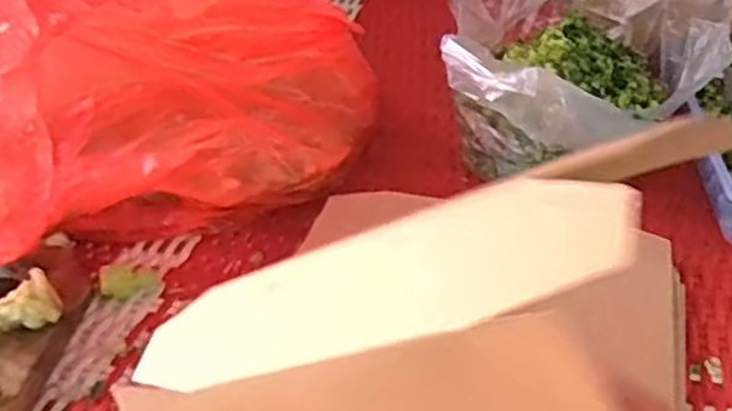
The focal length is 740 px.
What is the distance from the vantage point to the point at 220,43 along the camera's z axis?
53.0cm

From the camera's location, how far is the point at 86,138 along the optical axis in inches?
19.60

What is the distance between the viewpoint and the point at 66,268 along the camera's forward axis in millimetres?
535

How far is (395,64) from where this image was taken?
76.3 centimetres

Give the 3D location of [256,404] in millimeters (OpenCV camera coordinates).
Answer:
(-37, 70, 282)

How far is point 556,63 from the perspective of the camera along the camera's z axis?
0.578m

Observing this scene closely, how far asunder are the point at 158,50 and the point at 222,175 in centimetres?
9.6

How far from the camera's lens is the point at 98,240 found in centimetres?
55.7

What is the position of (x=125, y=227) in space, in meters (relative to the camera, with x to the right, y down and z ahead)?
(-0.163, 0.013, 0.559)

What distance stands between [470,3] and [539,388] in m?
0.420

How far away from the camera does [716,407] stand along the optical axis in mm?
417

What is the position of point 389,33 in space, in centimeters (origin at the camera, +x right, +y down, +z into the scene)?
(2.8, -19.5, 82.6)

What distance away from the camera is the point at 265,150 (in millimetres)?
553

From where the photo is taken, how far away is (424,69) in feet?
2.504
